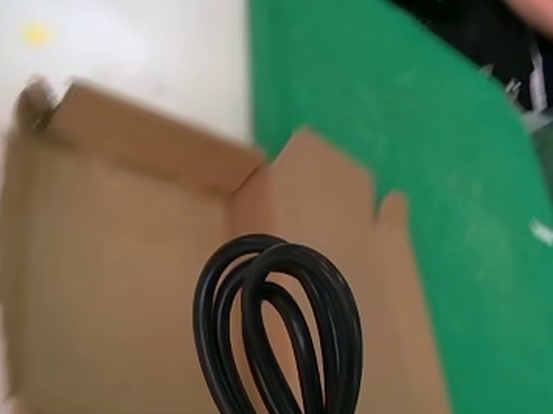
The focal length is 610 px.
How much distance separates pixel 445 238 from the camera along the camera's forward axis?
748mm

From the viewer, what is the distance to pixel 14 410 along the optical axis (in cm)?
31.9

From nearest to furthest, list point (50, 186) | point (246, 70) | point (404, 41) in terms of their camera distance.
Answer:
point (50, 186) → point (246, 70) → point (404, 41)

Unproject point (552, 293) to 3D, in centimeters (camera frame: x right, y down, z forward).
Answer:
(40.1, 12.7, 86.4)

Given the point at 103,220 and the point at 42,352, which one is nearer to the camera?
the point at 42,352

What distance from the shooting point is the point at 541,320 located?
0.801 metres

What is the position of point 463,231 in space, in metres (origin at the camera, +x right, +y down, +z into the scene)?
(0.243, 0.033, 0.784)

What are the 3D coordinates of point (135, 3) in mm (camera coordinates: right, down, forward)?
(-137, -197, 615)

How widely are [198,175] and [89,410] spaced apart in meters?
0.221

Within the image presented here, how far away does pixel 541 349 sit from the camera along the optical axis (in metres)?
0.766

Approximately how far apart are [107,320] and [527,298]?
1.974 feet

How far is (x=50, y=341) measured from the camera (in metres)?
0.386

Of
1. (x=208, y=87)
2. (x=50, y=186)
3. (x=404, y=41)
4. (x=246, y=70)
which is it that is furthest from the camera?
(x=404, y=41)

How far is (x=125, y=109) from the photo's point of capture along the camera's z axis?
1.504ft

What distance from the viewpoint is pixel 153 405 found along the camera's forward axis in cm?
41.0

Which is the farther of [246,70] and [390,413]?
[246,70]

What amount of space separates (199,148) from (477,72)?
754 millimetres

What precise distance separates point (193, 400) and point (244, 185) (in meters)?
0.198

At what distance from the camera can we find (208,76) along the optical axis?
2.077 ft

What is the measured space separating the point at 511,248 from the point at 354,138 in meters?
0.304

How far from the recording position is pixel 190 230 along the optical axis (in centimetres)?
50.9

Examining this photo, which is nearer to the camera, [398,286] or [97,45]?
[97,45]

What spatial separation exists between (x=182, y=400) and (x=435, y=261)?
386 millimetres
